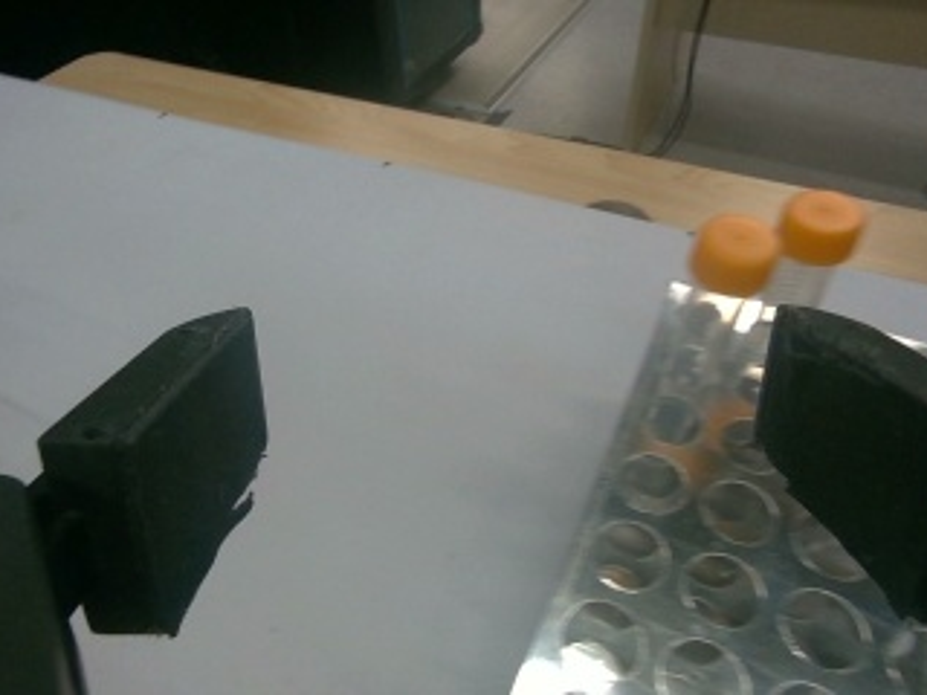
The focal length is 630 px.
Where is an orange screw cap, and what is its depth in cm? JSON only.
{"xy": [821, 224], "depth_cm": 16.5}
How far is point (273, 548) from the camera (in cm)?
24.7
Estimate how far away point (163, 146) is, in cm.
45.3
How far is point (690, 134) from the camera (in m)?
1.719
